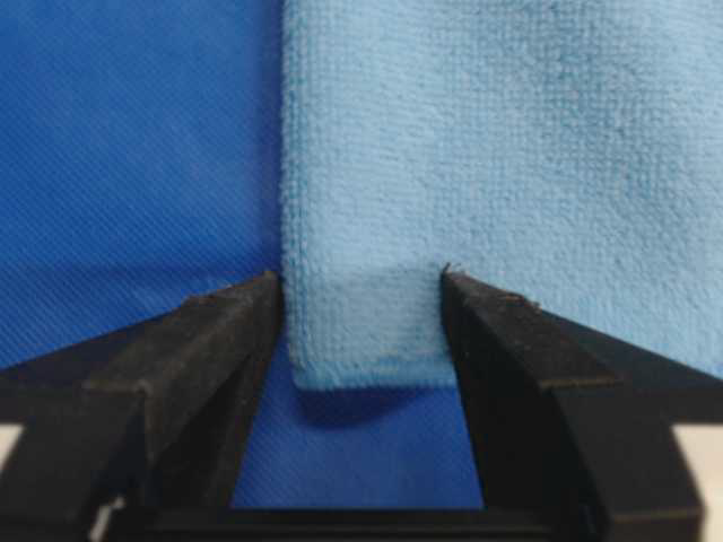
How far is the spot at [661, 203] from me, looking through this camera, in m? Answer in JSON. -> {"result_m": 0.17}
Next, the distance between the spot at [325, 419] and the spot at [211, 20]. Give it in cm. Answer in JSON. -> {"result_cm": 9}
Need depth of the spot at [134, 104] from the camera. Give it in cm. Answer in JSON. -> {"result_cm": 16}
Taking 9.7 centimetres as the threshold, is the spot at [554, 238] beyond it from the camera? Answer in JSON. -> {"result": true}
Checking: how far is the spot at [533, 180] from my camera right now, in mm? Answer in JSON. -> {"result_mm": 169}
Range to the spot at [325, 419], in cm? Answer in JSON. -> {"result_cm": 16}
